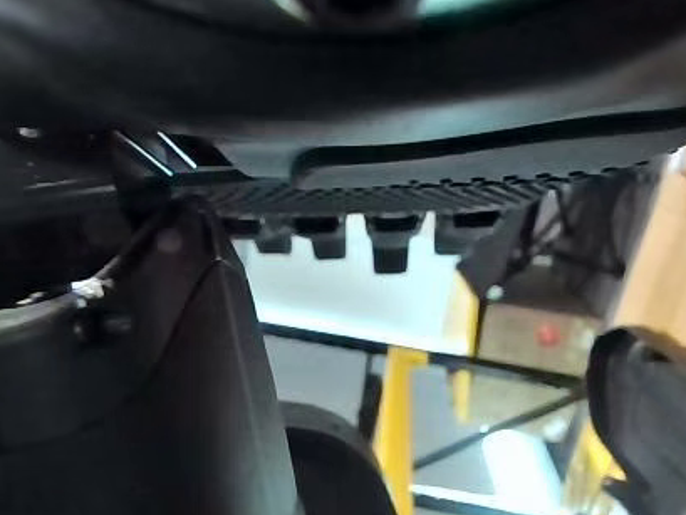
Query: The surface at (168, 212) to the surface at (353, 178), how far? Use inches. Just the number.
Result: 1.0
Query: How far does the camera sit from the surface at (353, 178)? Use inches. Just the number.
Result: 2.9
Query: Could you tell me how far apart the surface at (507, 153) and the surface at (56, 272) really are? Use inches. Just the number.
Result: 2.4
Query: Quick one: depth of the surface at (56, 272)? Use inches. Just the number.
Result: 2.6
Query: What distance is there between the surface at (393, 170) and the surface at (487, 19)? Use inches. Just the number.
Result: 0.9
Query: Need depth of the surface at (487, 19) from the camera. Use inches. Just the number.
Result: 2.2
